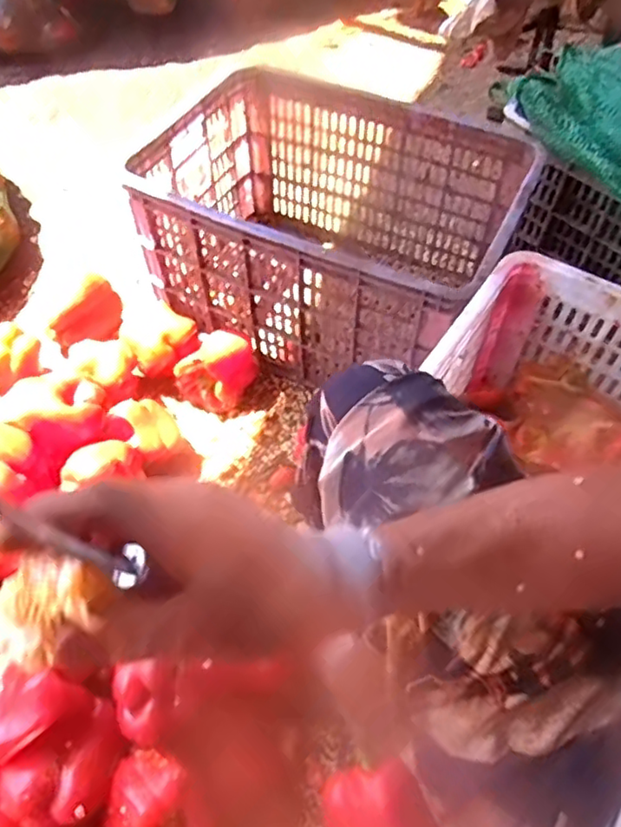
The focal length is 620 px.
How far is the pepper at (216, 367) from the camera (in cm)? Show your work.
Opposite edges: (239, 334), (194, 405)
Real size ≈ 12.8 cm
Size in the image = √((239 - 194)² + (405 - 334)²) = 84 px
Distance = focal length × real size / size in the image = 620 × 12.8 / 84 = 94.5 cm
